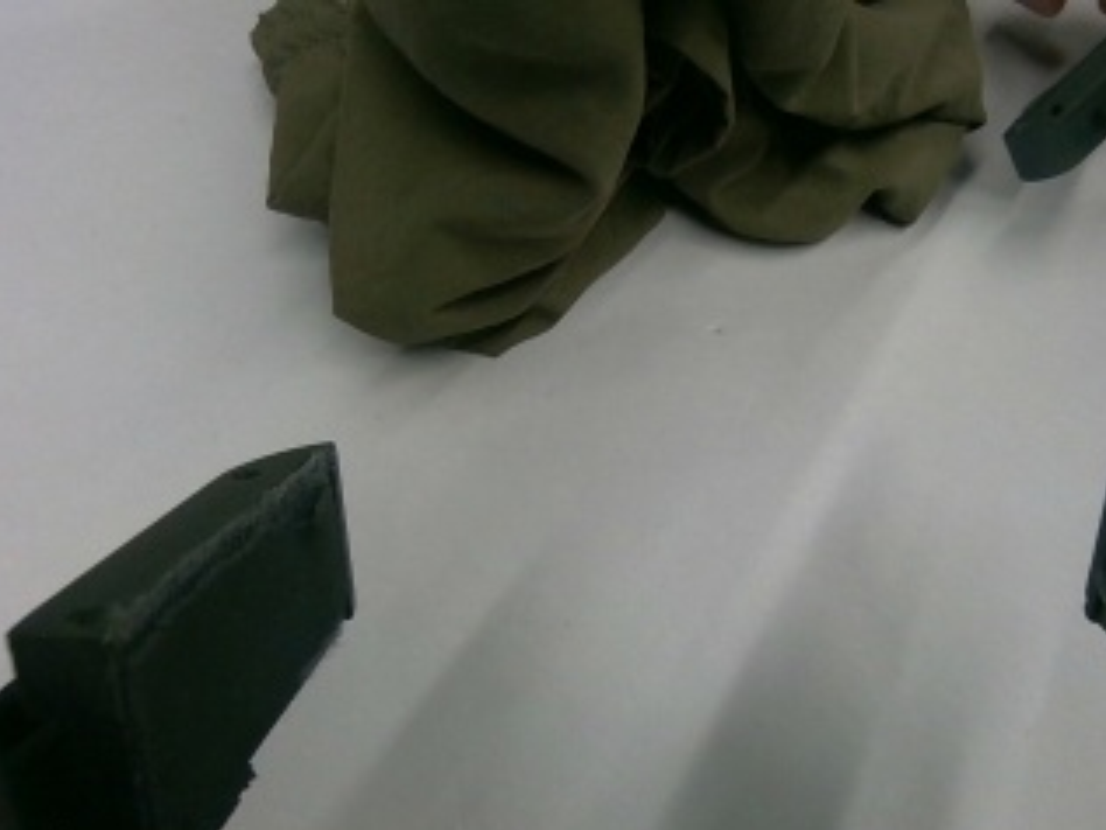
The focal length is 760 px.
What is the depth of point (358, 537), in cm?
13.3
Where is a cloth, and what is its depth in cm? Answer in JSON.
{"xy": [610, 145], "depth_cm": 12.3}
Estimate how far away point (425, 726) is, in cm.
11.7
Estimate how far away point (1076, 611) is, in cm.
14.8
